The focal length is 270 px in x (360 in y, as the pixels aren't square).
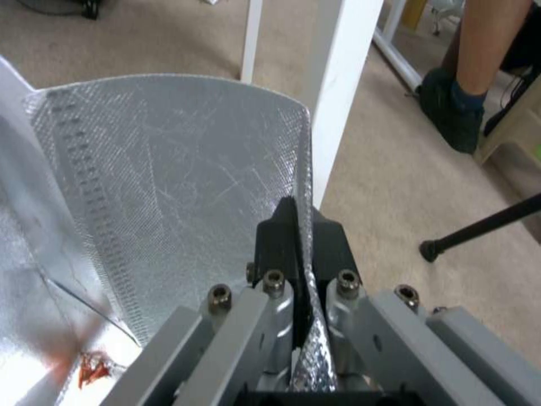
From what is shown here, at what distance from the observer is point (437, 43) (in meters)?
1.584

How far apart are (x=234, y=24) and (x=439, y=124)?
0.765 meters

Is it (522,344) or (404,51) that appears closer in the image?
(522,344)

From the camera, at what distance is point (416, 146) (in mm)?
781

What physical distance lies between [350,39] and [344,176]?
0.461 m

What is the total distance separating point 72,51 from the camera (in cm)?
67.2

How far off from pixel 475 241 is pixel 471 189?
0.553 feet

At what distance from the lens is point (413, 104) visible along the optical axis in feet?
3.124

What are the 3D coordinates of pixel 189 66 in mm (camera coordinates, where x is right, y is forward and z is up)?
(-226, 764, 294)

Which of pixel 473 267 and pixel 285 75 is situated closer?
pixel 473 267

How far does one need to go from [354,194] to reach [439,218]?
0.203m

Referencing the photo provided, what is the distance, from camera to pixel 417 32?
160.9 cm

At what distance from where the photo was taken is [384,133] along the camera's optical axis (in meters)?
0.782

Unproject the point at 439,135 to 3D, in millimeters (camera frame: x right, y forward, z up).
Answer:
(540, 863, 171)

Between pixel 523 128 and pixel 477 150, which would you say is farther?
pixel 477 150

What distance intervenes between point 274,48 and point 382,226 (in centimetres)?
64.8

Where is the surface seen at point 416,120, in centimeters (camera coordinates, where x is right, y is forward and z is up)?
(47.4, 88.2, 21.0)

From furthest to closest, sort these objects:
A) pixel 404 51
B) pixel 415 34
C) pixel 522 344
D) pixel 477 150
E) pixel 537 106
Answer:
1. pixel 415 34
2. pixel 404 51
3. pixel 477 150
4. pixel 537 106
5. pixel 522 344

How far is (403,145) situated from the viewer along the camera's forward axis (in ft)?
2.521

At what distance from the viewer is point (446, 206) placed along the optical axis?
2.107 ft

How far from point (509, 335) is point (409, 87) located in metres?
0.755

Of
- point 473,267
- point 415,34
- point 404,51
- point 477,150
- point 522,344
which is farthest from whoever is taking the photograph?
point 415,34

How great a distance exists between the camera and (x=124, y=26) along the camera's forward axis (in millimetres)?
810
